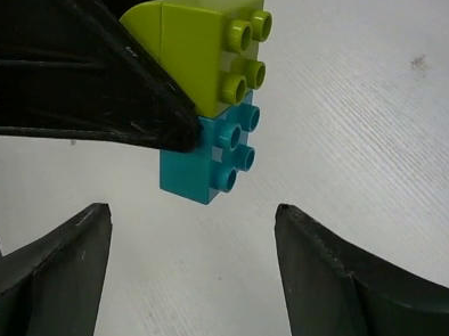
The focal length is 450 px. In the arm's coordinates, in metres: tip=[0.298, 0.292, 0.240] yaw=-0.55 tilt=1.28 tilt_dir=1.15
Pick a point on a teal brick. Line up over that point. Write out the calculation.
Teal brick: pixel (205, 156)
Spot straight below the gripper: (314, 286)
Gap right in the image: about 0.010 m, ignoring height (the point only appears left of the landing spot because of the viewpoint)
Gap up in the image: about 0.014 m
Image right, in the arm's axes = (cos(yaw), sin(yaw)) = (cos(-0.55), sin(-0.55)) = (0.853, -0.523)
Image up, in the arm's axes = (-sin(yaw), cos(yaw)) = (0.523, 0.853)
Move = gap right * image right + gap up * image up = 0.010 * (0.853, -0.523) + 0.014 * (0.523, 0.853) = (0.016, 0.007) m
Target = tip + move = (0.298, 0.292) + (0.016, 0.007) = (0.314, 0.299) m
Length of the move = sqrt(0.016^2 + 0.007^2) = 0.017 m
Already lined up (within 0.02 m)? 0.017 < 0.02, so yes
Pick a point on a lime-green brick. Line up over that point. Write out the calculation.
Lime-green brick: pixel (201, 49)
Spot straight below the gripper: (314, 286)
Gap right in the image: about 0.018 m, ignoring height (the point only appears left of the landing spot because of the viewpoint)
Gap up in the image: about 0.037 m
Image right, in the arm's axes = (cos(yaw), sin(yaw)) = (cos(-0.55), sin(-0.55)) = (0.853, -0.523)
Image up, in the arm's axes = (-sin(yaw), cos(yaw)) = (0.523, 0.853)
Move = gap right * image right + gap up * image up = 0.018 * (0.853, -0.523) + 0.037 * (0.523, 0.853) = (0.035, 0.022) m
Target = tip + move = (0.298, 0.292) + (0.035, 0.022) = (0.333, 0.314) m
Length of the move = sqrt(0.035^2 + 0.022^2) = 0.041 m
Already lined up (within 0.02 m)? 0.041 >= 0.02, so no
